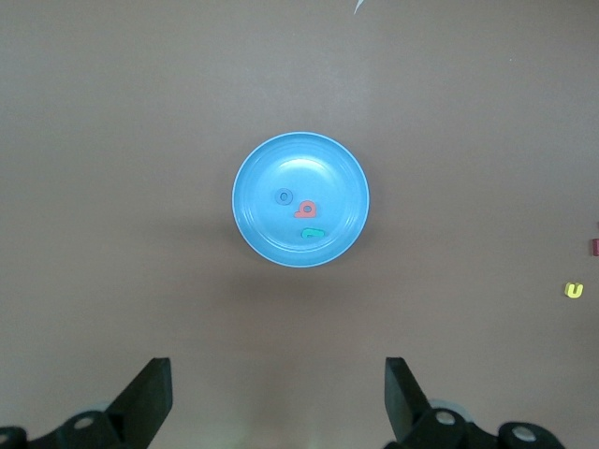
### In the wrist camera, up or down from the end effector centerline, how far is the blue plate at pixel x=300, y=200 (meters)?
up 0.070

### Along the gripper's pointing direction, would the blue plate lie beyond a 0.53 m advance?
No

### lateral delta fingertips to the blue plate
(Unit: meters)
right 0.007

